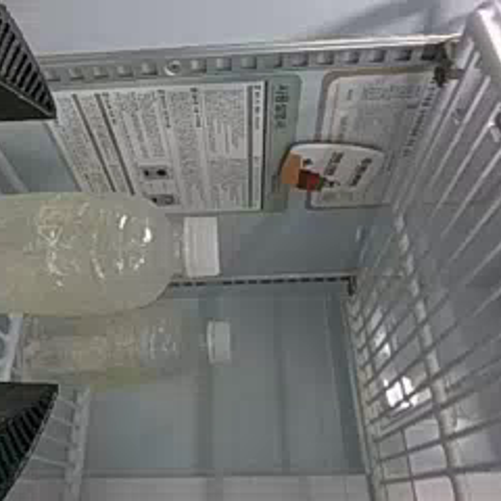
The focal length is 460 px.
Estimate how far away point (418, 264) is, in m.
0.287
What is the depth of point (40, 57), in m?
0.248
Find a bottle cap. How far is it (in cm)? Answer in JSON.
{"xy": [201, 226], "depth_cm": 22.6}
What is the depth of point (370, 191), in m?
0.353
